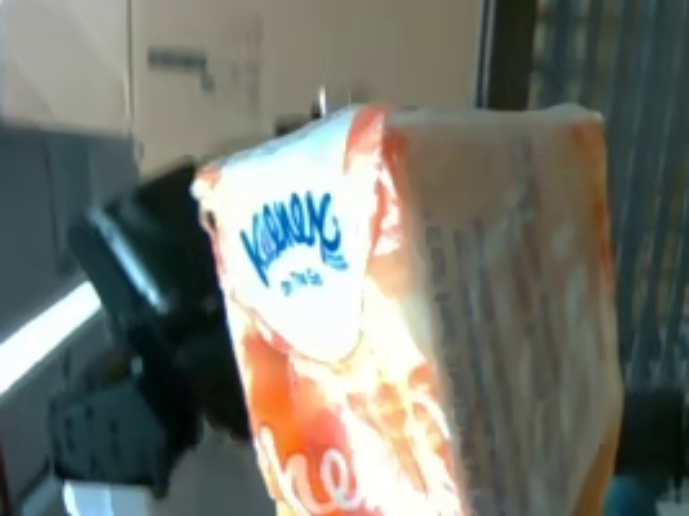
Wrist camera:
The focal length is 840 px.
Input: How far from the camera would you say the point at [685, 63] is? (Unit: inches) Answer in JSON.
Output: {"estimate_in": 22.3}
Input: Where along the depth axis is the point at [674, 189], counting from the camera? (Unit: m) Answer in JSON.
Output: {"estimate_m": 0.590}
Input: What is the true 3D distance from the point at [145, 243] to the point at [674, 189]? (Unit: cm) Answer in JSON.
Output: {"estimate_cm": 37.6}
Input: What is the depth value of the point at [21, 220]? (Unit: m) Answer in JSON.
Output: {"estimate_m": 3.769}
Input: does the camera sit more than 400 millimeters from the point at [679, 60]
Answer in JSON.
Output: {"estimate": true}
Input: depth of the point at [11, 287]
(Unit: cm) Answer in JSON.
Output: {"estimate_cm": 378.6}
